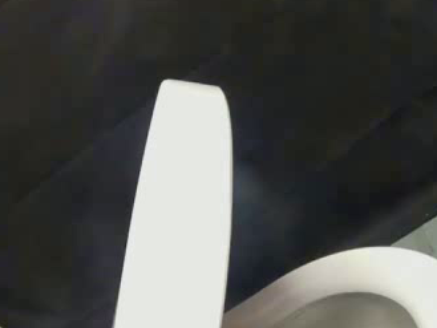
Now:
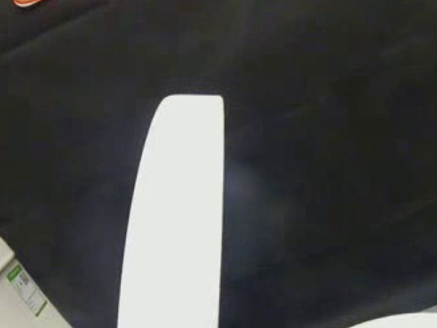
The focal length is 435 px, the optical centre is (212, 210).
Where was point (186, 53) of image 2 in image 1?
[74, 43]
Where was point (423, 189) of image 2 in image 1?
[358, 123]
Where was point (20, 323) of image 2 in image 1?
out of view
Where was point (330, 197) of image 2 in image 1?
[261, 151]
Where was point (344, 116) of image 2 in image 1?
[251, 67]
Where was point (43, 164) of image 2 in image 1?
out of view
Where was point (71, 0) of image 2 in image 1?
out of view
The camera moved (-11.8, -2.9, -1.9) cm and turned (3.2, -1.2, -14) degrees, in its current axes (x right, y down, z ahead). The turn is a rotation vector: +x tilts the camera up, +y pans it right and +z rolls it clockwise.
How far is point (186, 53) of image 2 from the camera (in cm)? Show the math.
In image 1: (74, 43)
Lens distortion: too large to triangulate
Estimated depth: about 86.8 cm
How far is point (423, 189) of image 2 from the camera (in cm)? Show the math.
In image 1: (358, 123)
Lens distortion: too large to triangulate
Estimated depth: about 100.5 cm
